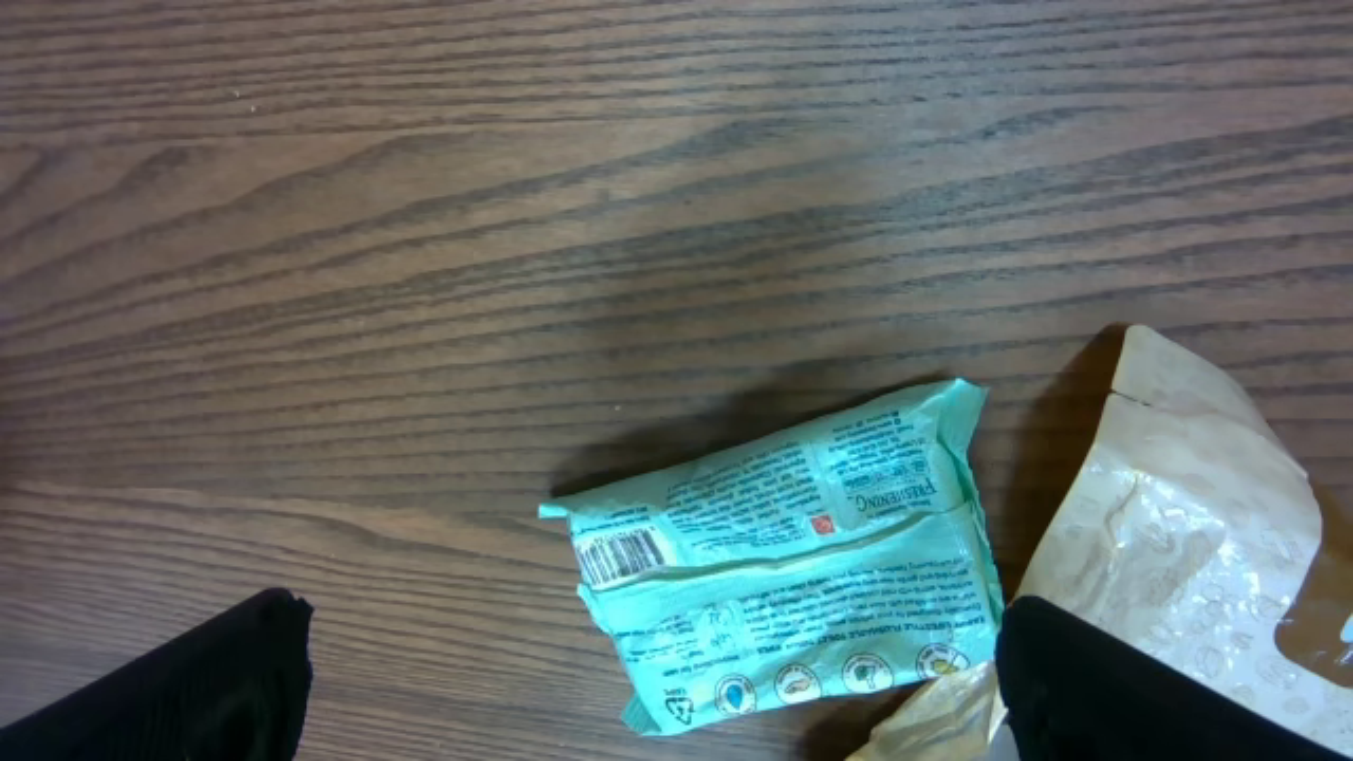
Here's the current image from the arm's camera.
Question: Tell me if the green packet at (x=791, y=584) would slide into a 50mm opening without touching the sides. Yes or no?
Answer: no

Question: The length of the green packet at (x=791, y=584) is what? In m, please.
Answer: I make the green packet at (x=791, y=584) about 0.108m.

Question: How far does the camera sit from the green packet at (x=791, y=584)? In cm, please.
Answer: Somewhere near 18.3cm.

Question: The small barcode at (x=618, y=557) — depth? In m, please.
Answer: About 0.195m.

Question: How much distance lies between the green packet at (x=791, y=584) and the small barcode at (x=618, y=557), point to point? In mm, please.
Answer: About 49mm apart.

